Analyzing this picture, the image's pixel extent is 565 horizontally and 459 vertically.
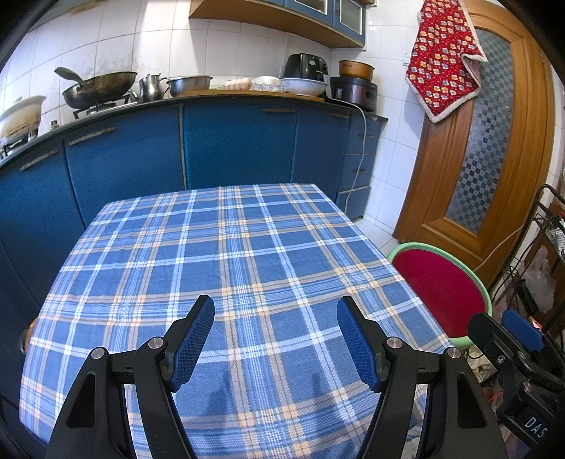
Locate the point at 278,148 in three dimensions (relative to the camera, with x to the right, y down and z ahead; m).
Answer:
(0.005, -0.370, 0.822)

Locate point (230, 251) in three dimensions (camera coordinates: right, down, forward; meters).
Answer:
(-0.070, 0.015, 0.317)

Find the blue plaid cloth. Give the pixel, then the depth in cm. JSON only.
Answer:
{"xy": [219, 254], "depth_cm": 30.9}

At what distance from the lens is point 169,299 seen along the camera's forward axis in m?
0.23

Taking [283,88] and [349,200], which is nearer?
[283,88]

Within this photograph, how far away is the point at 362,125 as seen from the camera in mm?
1052

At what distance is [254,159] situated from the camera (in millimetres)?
780

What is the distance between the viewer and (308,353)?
0.19 meters

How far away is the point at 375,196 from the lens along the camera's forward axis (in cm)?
143.7

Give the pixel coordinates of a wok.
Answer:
(99, 88)

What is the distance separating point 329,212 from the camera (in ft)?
1.43

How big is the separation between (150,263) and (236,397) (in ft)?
0.73

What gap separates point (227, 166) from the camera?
2.390 feet

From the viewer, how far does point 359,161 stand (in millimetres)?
1210

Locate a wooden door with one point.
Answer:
(487,148)

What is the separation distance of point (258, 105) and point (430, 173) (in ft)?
3.36

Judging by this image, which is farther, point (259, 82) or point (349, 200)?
point (349, 200)

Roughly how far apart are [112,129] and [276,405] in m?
0.69

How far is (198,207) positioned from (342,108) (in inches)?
34.66

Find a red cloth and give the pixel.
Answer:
(441, 57)

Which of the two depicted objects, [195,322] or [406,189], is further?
[406,189]
